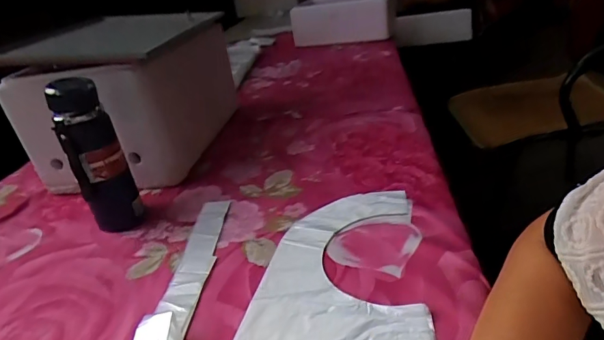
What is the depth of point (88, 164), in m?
0.622
